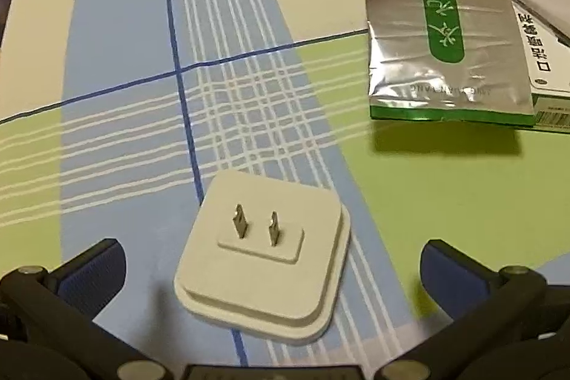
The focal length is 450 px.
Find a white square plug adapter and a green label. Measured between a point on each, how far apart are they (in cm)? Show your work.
White square plug adapter: pixel (265, 262), depth ≈ 16.2 cm
Green label: pixel (444, 32), depth ≈ 20.7 cm
Difference across the image ≈ 13.0 cm
Depth difference = 20.7 − 16.2 = 4.5 cm
Total distance = √(difference across the image² + depth difference²) = √(13.0² + 4.5²) = 13.8 cm
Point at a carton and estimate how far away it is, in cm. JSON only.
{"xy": [565, 83], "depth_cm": 20.2}
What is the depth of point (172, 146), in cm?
23.1
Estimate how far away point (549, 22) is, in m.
0.225
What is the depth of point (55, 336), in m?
0.067
